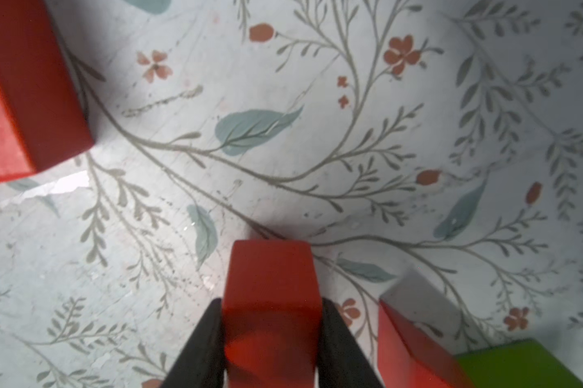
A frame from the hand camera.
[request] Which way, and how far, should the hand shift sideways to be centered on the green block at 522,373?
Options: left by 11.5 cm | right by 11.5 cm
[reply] right by 11.5 cm
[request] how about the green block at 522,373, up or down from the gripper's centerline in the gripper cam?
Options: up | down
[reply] down
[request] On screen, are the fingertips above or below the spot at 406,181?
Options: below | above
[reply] below
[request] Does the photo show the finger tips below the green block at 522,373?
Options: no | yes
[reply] no
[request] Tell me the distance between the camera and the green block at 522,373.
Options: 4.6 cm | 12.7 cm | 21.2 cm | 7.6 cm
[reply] 12.7 cm
